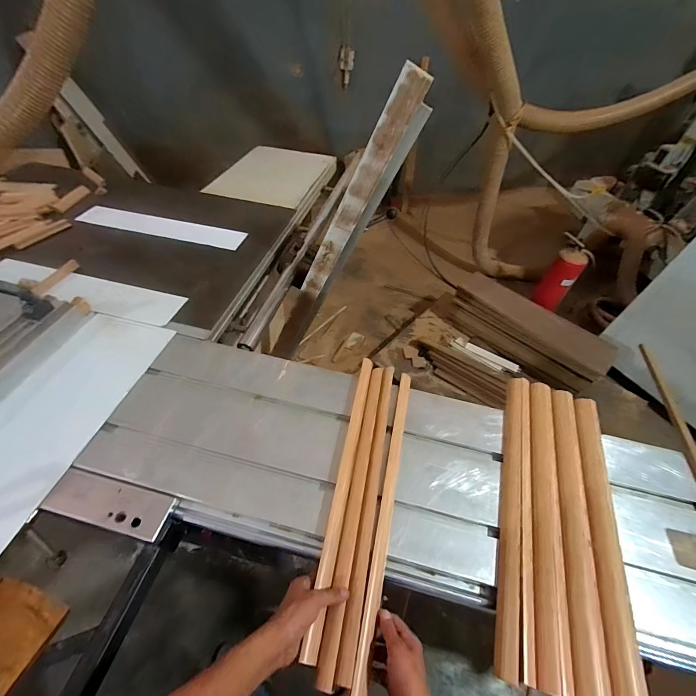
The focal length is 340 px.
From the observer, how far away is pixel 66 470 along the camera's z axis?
627 mm

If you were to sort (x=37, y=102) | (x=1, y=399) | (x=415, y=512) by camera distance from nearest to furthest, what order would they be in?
(x=415, y=512) → (x=1, y=399) → (x=37, y=102)

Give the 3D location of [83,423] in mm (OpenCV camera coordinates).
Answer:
(-537, 154, 684)

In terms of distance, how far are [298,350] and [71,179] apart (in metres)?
1.23

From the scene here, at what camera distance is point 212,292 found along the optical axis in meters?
0.96

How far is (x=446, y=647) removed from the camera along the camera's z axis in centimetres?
118.5

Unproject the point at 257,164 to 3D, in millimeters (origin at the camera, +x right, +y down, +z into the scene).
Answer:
(-410, -831, 1524)

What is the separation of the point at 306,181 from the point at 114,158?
148.3cm

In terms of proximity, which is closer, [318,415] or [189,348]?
[318,415]

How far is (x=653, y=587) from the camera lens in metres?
0.61

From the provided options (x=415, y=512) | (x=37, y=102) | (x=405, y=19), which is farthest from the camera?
(x=405, y=19)

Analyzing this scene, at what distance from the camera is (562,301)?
2.07 meters

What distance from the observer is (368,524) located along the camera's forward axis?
58.5cm

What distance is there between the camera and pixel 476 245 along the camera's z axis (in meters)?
2.21

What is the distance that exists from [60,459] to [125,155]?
2335 millimetres

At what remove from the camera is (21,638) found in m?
0.50

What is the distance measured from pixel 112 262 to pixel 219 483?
816 millimetres

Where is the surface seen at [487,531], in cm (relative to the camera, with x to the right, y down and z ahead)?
(25.9, 34.1, 62.5)

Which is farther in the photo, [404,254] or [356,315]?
[404,254]

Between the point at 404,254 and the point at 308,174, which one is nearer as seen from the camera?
the point at 308,174

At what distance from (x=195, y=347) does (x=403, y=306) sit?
165.4 cm

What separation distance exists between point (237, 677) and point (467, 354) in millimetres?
1605

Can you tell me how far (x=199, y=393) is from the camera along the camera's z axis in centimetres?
76.5
